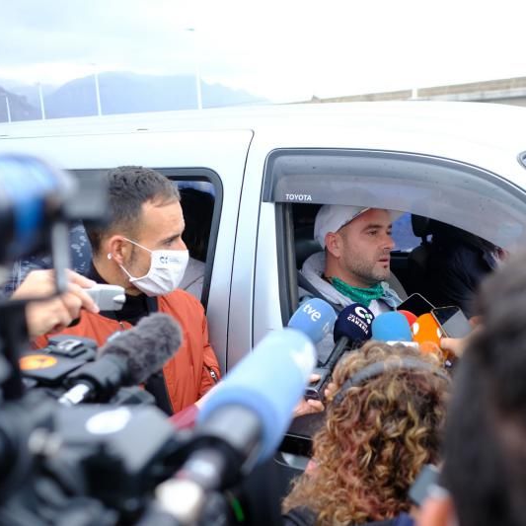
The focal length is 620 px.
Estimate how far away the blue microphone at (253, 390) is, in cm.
79.6
